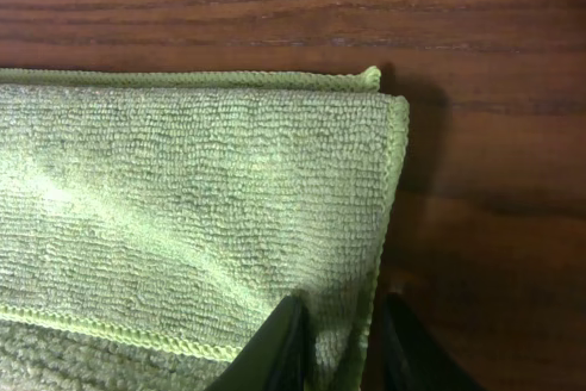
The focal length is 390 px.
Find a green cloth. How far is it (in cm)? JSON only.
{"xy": [175, 197], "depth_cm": 10.9}
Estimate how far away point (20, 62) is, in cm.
15.9
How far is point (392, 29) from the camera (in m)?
0.115
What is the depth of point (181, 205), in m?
0.108
